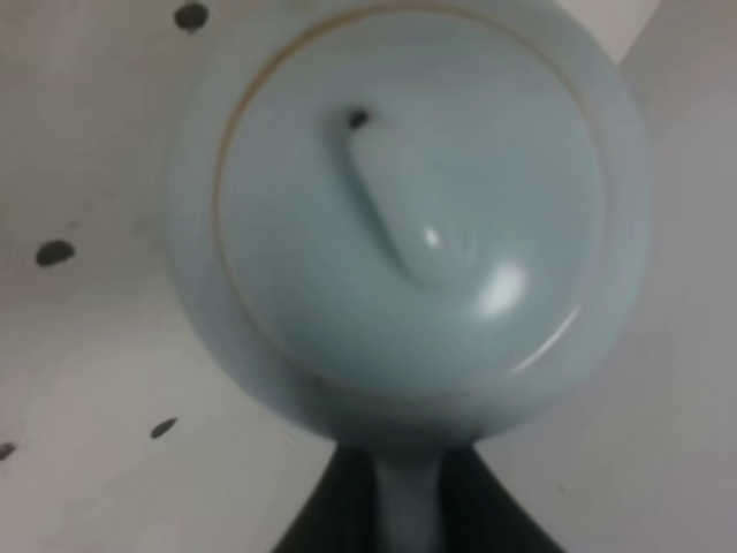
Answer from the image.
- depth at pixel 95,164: 8 inches
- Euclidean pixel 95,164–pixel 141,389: 4 inches
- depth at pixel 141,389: 10 inches
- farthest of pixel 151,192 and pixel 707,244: pixel 707,244
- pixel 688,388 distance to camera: 17 inches
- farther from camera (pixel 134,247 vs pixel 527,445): pixel 527,445
